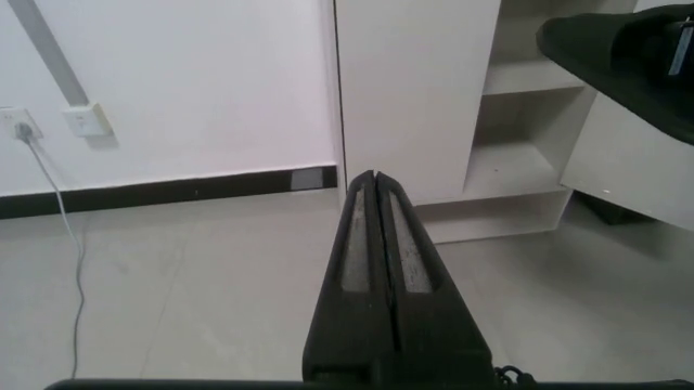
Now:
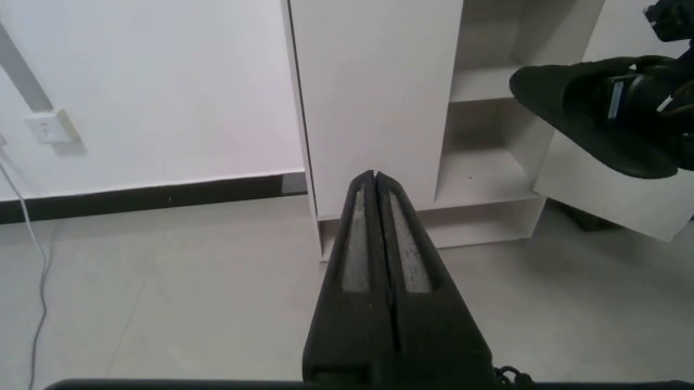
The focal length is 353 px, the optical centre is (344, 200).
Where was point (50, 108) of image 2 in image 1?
[86, 103]
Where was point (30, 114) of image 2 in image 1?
[68, 108]
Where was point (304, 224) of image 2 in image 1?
[330, 217]
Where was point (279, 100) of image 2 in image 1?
[307, 94]
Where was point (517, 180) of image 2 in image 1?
[542, 173]
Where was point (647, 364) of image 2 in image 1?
[677, 354]
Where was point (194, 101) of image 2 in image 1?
[225, 95]
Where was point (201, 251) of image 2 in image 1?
[230, 243]
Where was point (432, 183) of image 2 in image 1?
[460, 175]
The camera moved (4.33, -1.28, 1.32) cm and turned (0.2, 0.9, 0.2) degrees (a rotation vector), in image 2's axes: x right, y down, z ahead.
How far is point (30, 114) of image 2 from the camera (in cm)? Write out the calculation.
Same point in image 1: (68, 108)
Lens distortion: small
Corrected for the turn = (68, 108) rotated by (-0.2, -0.9, -0.2) degrees = (59, 109)
Parallax in x = 59 − 30 = 29 px
Pixels from centre = 59 − 344 = -285 px
Depth = (focal length × move right − pixels from centre × move ahead) / parallax = (353 × 4.33 − (-285) × 1.32) / 29 = (1528.49 − (-376.2)) / 29 = 1904.69 / 29 = 65.7 cm
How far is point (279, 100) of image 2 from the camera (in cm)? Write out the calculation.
Same point in image 1: (307, 94)
Lens distortion: small
Corrected for the turn = (307, 94) rotated by (-0.2, -0.9, -0.2) degrees = (301, 95)
Parallax in x = 301 − 279 = 22 px
Pixels from centre = 301 − 344 = -43 px
Depth = (focal length × move right − pixels from centre × move ahead) / parallax = (353 × 4.33 − (-43) × 1.32) / 22 = (1528.49 − (-56.76)) / 22 = 1585.25 / 22 = 72.1 cm
